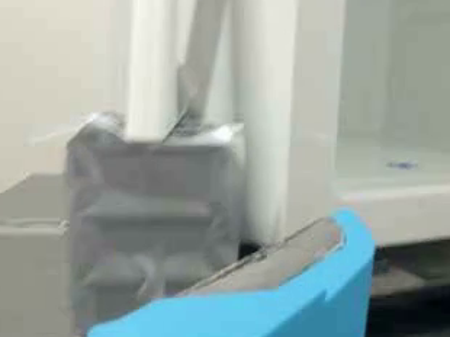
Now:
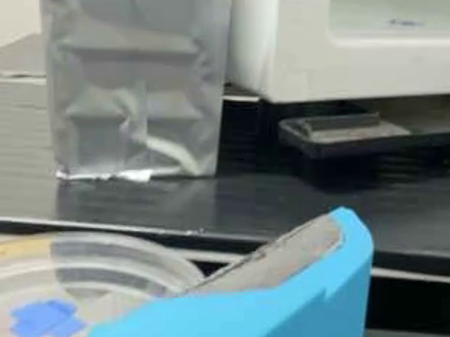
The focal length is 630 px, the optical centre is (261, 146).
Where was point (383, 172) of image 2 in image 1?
[397, 322]
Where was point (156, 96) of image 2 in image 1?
[173, 259]
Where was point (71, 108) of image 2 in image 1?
[92, 274]
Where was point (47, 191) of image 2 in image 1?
out of view
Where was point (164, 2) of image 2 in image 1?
[181, 170]
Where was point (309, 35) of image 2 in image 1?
[317, 192]
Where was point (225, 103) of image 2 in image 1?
hidden
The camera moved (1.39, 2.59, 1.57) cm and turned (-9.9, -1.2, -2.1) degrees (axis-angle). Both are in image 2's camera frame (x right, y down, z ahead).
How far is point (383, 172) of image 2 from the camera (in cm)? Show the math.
Match in image 1: (397, 322)
Lens distortion: small
Without the rotation = (397, 322) rotated by (9.9, 1.2, 2.1) degrees = (402, 214)
Shift in y = 214 - 172 = 42 px
Pixels from centre = 214 - 146 = 68 px
Depth = (focal length * move down - pixels from centre * move ahead) / shift = (630 * 2.59 - 68 * 1.57) / 42 = (1631.7 - 106.76) / 42 = 1524.94 / 42 = 36.3 cm
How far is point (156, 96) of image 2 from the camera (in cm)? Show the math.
Match in image 1: (173, 259)
Lens distortion: small
Without the rotation = (173, 259) rotated by (9.9, 1.2, 2.1) degrees = (186, 146)
Shift in y = 146 - 96 = 50 px
Pixels from centre = 146 - 146 = 0 px
Depth = (focal length * move down - pixels from centre * move ahead) / shift = (630 * 2.59 - 0 * 1.57) / 50 = (1631.7 - 0) / 50 = 1631.7 / 50 = 32.6 cm
